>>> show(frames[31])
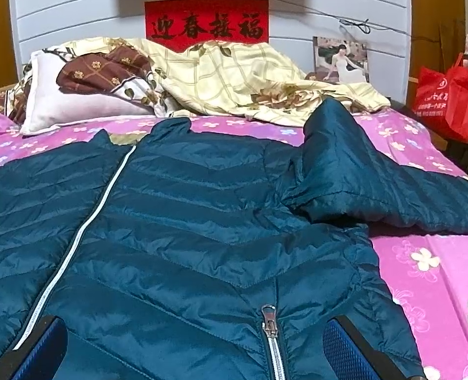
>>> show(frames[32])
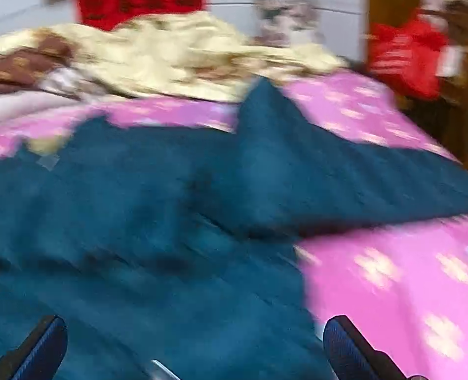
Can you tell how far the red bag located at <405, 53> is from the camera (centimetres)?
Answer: 90.5 cm
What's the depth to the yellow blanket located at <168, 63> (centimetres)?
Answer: 87.9 cm
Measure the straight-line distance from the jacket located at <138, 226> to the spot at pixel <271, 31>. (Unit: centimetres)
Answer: 105.7 cm
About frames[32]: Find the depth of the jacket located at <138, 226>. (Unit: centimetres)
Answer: 26.5 cm
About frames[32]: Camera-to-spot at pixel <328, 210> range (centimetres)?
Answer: 27.3 cm
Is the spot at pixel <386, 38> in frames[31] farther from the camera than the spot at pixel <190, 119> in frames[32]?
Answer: yep
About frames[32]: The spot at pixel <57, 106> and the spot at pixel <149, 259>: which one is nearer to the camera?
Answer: the spot at pixel <149, 259>
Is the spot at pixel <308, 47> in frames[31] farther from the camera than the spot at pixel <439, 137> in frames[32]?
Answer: yep
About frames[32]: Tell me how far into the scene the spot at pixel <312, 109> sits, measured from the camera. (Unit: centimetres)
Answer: 61.9 cm
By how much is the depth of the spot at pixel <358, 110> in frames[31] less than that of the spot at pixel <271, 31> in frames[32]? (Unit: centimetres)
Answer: 21.5 cm
